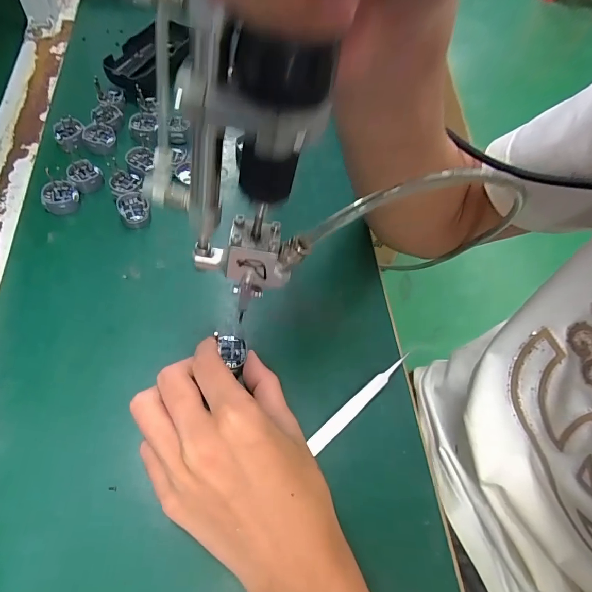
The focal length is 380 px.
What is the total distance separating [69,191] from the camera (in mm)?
313

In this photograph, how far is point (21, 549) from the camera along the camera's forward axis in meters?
0.186

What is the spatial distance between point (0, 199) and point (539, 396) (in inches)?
18.45

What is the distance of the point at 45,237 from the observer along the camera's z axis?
0.972ft

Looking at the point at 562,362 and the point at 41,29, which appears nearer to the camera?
the point at 562,362

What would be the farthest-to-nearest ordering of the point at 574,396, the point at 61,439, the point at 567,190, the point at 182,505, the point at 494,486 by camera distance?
the point at 494,486
the point at 574,396
the point at 567,190
the point at 61,439
the point at 182,505

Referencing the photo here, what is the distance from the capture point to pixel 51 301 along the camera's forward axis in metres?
0.266

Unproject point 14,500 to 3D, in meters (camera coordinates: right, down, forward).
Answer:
(-0.166, 0.120, 0.195)

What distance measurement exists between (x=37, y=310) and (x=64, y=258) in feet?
0.160

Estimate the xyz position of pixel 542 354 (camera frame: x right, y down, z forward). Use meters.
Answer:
(0.180, 0.047, 0.309)

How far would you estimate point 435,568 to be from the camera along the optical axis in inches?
8.30

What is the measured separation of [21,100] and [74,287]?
0.813 ft

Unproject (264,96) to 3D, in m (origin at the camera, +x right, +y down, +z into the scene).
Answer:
(-0.012, -0.064, 0.132)

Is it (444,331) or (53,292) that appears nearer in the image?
(53,292)

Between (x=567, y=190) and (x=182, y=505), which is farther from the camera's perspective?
(x=567, y=190)

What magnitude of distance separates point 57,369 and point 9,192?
179 millimetres

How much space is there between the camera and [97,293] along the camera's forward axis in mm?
276

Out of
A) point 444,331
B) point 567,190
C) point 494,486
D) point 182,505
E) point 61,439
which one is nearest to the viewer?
point 182,505

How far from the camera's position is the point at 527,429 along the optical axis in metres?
0.326

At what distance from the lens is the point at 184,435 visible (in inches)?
6.76

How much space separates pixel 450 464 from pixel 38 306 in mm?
386

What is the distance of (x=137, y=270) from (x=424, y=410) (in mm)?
332

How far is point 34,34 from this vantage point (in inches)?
17.41
